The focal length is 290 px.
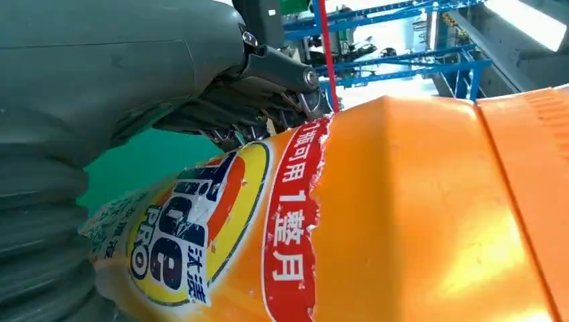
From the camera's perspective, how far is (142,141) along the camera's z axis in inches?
15.84

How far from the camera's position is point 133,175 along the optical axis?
0.38 m

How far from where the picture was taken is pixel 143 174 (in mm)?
399
